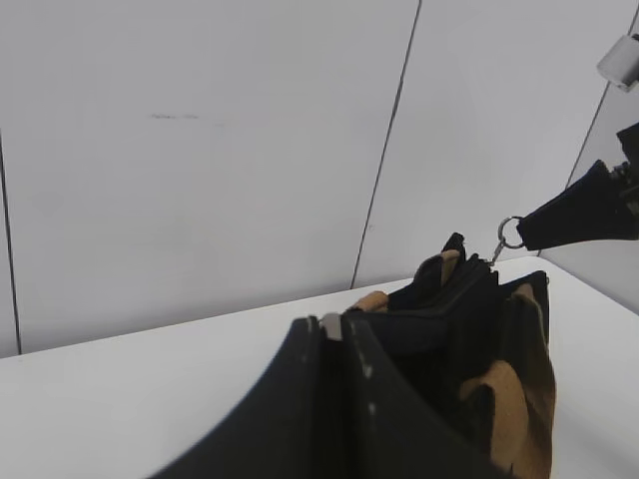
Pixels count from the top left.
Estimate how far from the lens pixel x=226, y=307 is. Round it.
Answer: I'd say 58 centimeters.
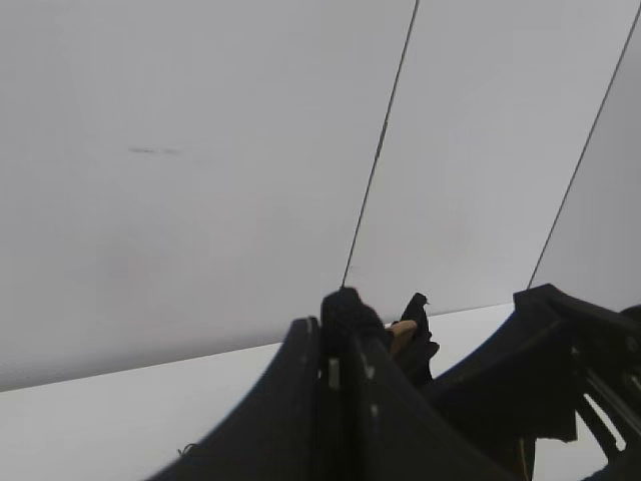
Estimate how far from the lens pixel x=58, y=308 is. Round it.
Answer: I'd say 45 centimeters.
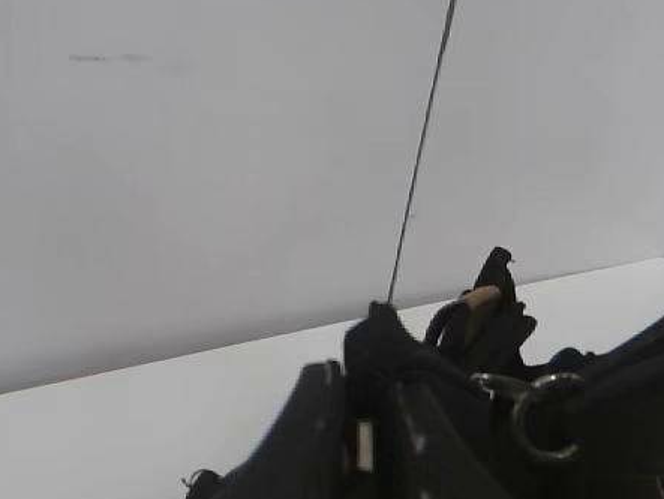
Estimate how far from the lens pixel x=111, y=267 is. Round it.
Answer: I'd say 51 centimeters.
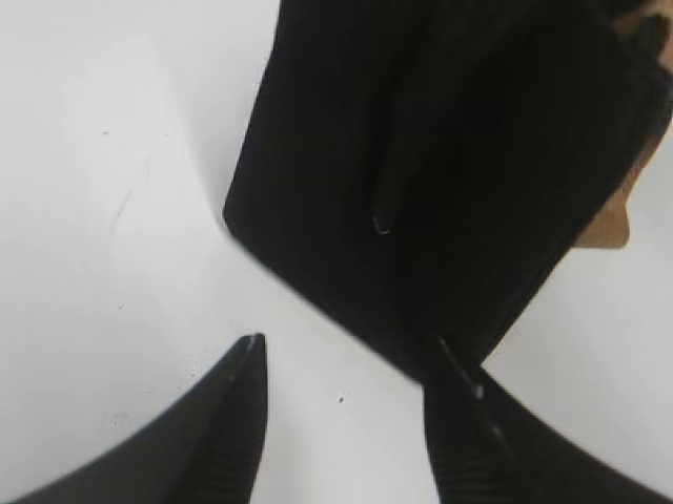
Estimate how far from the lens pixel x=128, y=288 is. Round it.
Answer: I'd say 26 centimeters.
